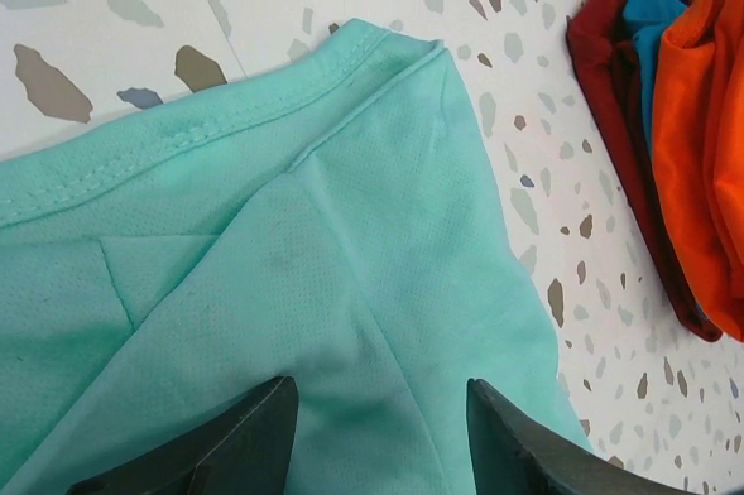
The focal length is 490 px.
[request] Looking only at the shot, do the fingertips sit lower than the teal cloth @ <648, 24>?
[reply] Yes.
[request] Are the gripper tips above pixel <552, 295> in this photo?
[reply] No.
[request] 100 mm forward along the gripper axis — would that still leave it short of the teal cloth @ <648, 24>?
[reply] yes
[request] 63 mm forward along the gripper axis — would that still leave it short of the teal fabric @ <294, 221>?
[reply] no
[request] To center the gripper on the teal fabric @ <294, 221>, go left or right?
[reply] Looks like left.
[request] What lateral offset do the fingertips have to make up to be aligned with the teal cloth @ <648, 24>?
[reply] 157 mm right to line up with the teal cloth @ <648, 24>.
